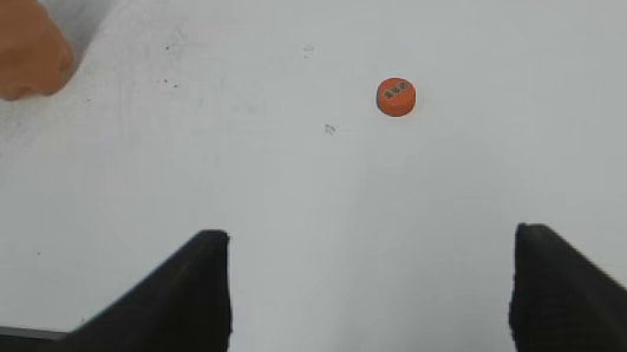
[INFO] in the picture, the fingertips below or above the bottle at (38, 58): below
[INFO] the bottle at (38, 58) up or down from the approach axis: down
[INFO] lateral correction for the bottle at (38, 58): left
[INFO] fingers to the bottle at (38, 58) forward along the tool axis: 0.30 metres
